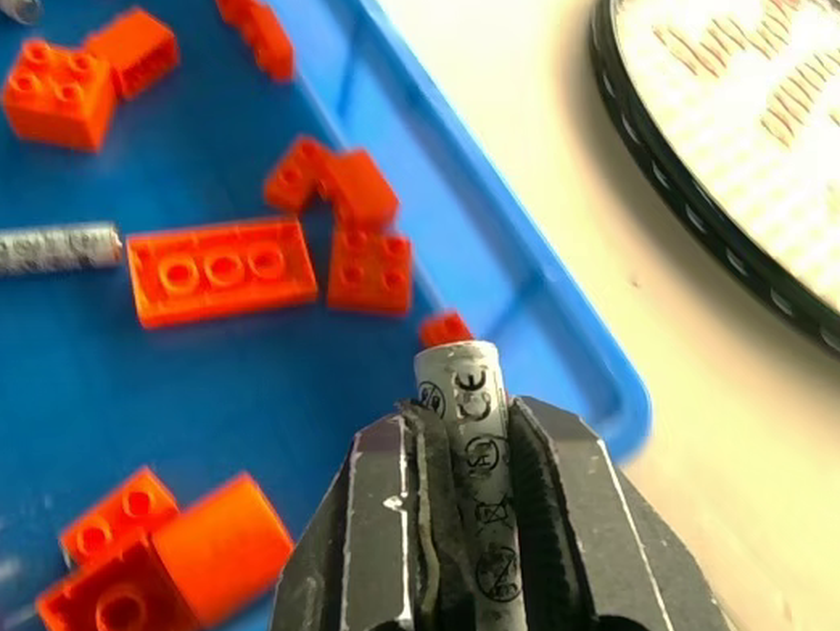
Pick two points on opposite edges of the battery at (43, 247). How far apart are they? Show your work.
True size ≈ 1.5 cm
Edges: (42, 228), (45, 273)
Apparent size = √((45 - 42)² + (273 - 228)²) = 45 px
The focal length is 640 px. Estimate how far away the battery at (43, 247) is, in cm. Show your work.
Distance = focal length · true size / apparent size = 640 · 1.5 / 45 = 21.3 cm
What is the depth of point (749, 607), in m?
0.22
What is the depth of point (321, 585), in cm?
6.1
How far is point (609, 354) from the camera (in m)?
0.19
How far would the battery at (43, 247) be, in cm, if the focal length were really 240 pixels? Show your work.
Distance = focal length · true size / apparent size = 240 · 1.5 / 45 = 8.0 cm
